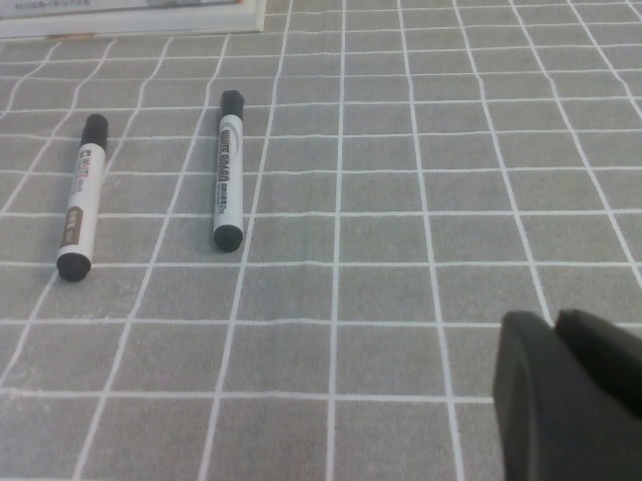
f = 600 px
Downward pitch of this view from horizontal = 42 deg
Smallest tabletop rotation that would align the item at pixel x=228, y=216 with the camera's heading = 2 deg
